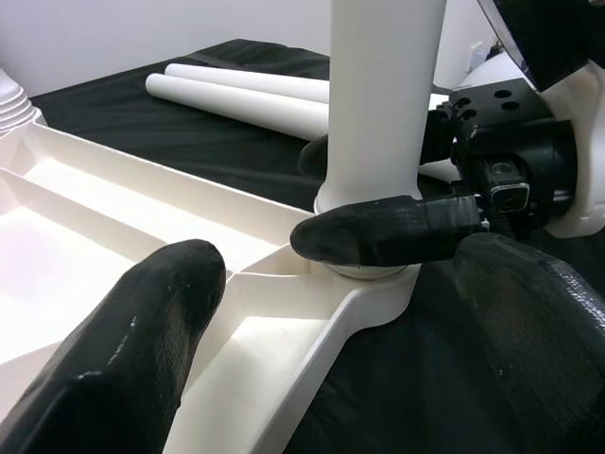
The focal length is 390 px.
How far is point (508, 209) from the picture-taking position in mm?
136

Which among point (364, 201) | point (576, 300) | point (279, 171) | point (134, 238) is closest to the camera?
point (576, 300)

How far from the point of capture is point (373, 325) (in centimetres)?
18.2

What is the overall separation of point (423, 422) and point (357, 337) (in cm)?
4.5

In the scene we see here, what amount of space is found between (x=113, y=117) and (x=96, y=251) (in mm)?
227

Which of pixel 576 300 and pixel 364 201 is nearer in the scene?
pixel 576 300

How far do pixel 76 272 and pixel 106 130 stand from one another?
21.2 centimetres

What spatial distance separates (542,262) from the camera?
0.072 metres

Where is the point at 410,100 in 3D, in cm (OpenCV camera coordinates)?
(3.4, -4.1, 12.5)

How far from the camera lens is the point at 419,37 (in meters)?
0.113

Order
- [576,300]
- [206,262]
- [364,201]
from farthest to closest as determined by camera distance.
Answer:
[364,201] > [206,262] > [576,300]

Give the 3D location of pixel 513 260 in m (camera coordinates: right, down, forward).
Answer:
(0.041, 0.007, 0.076)

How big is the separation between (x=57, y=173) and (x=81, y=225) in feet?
0.329

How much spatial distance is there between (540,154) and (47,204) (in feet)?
0.929

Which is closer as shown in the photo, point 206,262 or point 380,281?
point 206,262

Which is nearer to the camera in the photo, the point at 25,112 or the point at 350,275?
the point at 350,275

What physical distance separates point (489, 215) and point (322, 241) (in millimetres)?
60

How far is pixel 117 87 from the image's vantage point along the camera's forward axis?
1.562 ft

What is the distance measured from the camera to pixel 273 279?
0.173 metres

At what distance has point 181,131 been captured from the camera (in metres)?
0.366

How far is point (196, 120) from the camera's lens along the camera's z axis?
1.251 ft

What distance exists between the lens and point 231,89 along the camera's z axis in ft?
1.160

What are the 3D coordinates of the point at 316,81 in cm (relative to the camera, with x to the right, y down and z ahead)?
(0.8, -13.1, 34.9)
